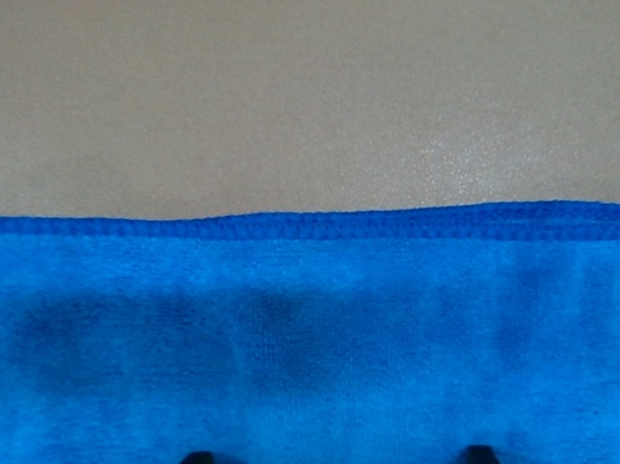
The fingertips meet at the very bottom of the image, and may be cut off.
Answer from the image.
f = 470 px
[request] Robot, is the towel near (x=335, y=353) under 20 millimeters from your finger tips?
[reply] No
